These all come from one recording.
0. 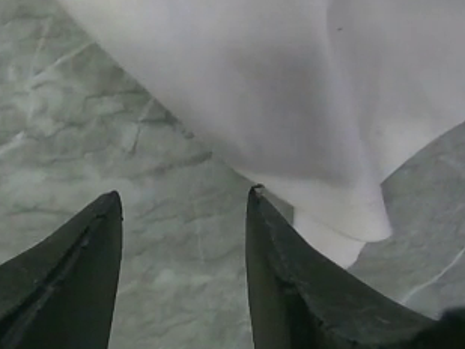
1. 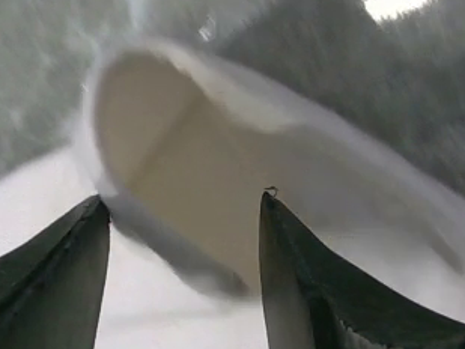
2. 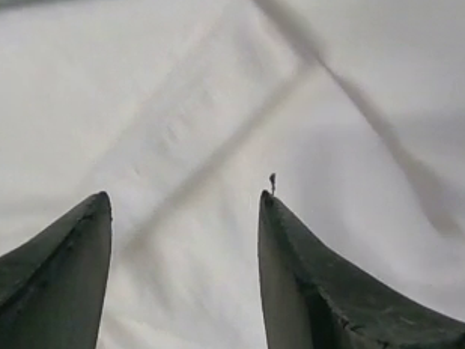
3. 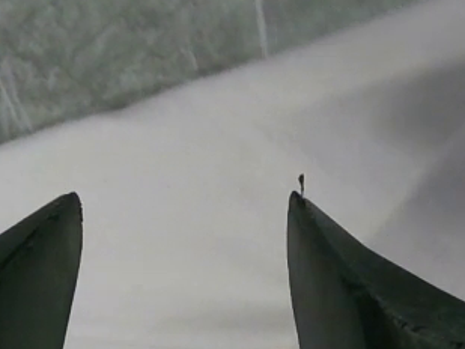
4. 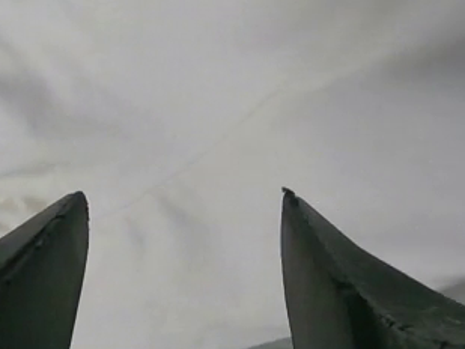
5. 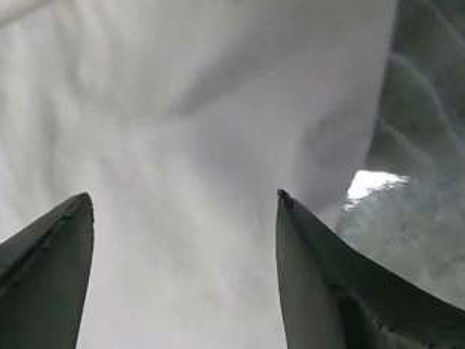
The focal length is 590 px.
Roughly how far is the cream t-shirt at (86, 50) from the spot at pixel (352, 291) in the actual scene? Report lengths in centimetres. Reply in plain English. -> approx 11.4 cm
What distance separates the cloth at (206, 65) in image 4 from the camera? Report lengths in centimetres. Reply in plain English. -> That's 22.5 cm.
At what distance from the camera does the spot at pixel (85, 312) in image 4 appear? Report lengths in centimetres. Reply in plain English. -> I'd say 30.1 cm.
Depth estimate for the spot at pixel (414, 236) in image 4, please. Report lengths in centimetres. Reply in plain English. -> Around 21.7 cm.
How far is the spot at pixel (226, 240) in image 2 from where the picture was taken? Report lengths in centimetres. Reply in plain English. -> I'd say 23.7 cm.
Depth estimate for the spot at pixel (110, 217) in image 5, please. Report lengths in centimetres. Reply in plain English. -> Estimated at 19.6 cm.
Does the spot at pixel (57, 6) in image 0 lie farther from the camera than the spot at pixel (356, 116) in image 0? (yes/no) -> no
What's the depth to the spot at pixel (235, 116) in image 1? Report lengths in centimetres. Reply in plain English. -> The camera is 14.7 cm from the spot at pixel (235, 116) in image 1.
